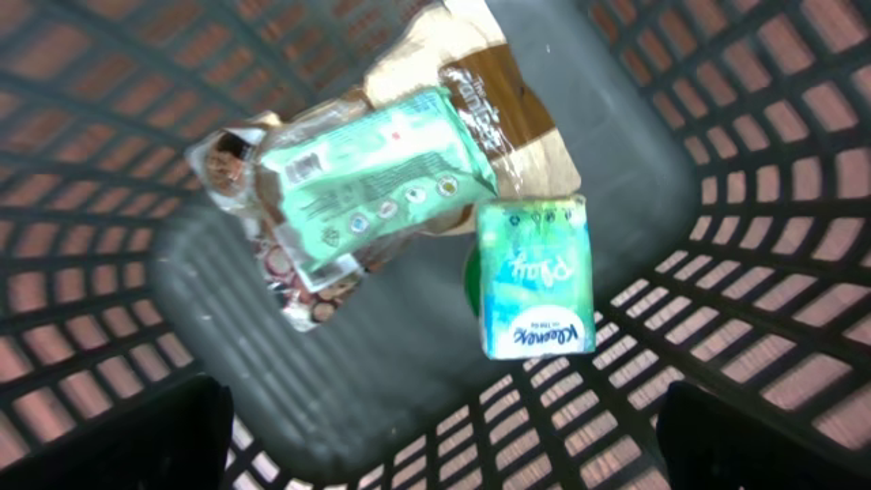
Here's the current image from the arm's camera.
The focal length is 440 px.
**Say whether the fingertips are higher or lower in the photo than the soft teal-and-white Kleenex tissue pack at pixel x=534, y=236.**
Lower

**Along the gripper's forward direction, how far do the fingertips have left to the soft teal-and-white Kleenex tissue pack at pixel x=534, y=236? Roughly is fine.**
4 inches

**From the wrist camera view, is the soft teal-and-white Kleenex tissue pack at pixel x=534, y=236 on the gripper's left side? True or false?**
False

